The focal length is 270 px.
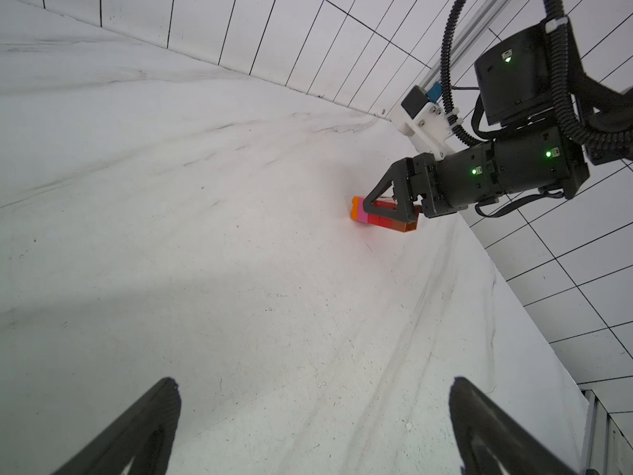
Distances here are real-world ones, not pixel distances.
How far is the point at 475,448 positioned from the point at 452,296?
0.394 metres

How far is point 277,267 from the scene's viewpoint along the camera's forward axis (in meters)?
0.276

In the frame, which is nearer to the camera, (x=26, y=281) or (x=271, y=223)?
(x=26, y=281)

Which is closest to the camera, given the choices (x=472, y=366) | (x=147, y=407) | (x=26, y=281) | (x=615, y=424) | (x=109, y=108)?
(x=147, y=407)

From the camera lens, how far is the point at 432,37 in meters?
0.598

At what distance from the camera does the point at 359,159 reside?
49.8cm

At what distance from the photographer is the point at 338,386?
0.803 feet

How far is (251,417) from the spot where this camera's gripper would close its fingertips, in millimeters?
132

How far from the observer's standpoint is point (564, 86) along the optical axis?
0.679 ft

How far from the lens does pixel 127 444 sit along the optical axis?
0.070 meters

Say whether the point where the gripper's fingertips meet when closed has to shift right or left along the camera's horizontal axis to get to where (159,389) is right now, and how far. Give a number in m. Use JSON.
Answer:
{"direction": "left", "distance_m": 0.049}

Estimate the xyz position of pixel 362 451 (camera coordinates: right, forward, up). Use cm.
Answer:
(3.9, 22.6, -17.0)

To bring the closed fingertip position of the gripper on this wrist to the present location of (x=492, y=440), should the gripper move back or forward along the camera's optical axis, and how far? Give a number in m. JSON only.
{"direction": "back", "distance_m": 0.025}

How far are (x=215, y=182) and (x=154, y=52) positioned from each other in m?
0.205

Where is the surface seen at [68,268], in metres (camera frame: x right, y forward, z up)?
(-0.170, 0.180, -0.020)

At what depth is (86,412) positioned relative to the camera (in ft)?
0.495

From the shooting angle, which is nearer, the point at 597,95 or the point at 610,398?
the point at 597,95

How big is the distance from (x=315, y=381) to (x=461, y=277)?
1.188 feet

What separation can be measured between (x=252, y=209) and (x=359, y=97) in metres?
0.483

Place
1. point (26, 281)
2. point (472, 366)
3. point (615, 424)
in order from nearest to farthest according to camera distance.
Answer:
point (26, 281), point (472, 366), point (615, 424)

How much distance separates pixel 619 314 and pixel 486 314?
0.260 meters

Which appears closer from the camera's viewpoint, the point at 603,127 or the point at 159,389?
the point at 159,389

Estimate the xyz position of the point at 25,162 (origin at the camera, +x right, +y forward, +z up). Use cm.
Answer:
(-22.0, 19.9, 5.3)

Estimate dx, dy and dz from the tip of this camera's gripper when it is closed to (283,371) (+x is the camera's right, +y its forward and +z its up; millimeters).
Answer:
(-27, 129, -55)

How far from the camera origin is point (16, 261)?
0.167m

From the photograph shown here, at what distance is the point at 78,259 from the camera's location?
0.609 feet

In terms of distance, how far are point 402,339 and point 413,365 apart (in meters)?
0.028
